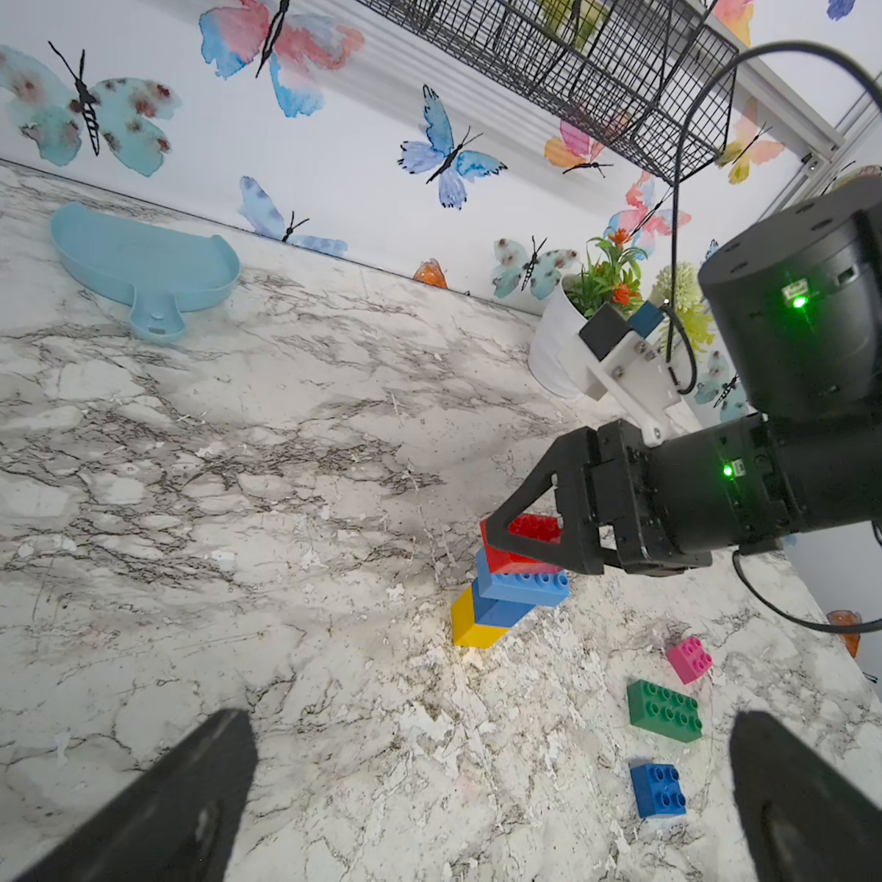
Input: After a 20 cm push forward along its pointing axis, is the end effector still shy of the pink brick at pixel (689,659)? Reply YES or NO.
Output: YES.
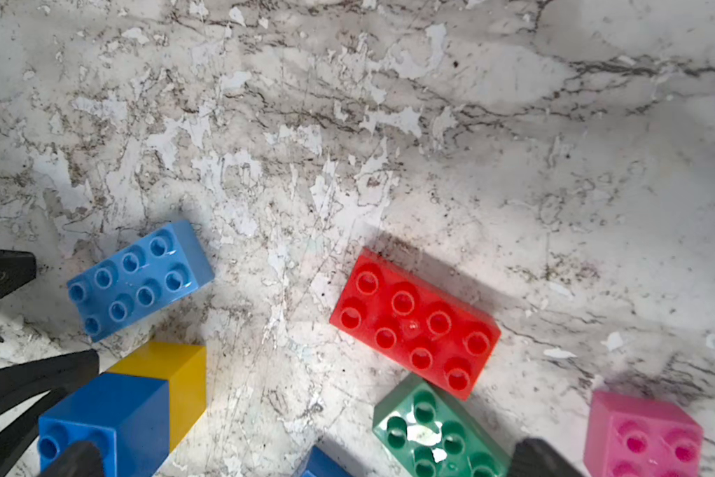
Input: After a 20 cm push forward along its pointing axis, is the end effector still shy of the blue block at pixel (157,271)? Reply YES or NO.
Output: NO.
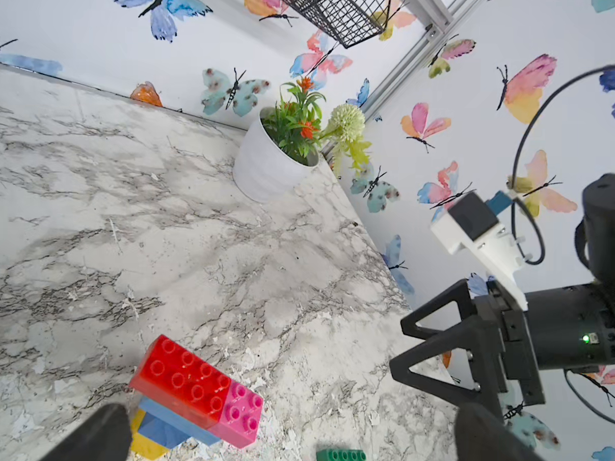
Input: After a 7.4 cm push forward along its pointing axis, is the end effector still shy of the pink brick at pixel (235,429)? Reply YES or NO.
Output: YES.
